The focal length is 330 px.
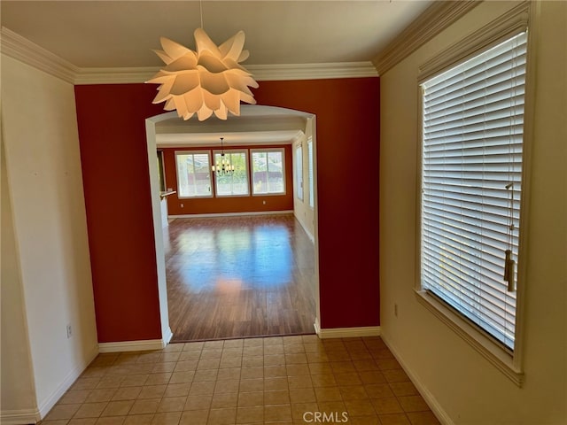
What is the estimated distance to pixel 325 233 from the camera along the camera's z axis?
300 cm

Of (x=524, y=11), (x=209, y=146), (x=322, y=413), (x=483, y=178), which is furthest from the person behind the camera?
(x=209, y=146)

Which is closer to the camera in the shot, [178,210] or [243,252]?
[243,252]

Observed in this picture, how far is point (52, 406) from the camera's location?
2.26 meters

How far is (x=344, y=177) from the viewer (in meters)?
2.95

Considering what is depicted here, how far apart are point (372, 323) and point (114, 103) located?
117 inches

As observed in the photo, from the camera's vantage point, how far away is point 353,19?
1.96 metres

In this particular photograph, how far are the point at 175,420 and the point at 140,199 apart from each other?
1705 millimetres

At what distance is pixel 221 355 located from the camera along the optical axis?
2.84 meters

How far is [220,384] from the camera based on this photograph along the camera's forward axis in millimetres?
2453

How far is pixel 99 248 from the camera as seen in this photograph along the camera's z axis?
2885 mm

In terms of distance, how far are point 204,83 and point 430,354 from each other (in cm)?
207

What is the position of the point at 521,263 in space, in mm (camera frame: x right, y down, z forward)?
(938, 201, 1315)

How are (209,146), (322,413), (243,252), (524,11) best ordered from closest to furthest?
(524,11)
(322,413)
(243,252)
(209,146)

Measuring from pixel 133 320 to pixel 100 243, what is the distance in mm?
744

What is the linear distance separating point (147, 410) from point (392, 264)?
2.08 metres

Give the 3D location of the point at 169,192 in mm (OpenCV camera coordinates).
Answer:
(-3262, -571, 9555)

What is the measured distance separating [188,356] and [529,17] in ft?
10.0

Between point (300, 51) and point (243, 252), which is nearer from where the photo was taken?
point (300, 51)

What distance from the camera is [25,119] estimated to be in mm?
2121

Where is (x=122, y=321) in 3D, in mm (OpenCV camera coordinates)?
(-1431, 974, 2969)

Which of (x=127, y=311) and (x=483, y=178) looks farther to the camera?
(x=127, y=311)

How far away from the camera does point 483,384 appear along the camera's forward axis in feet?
5.32
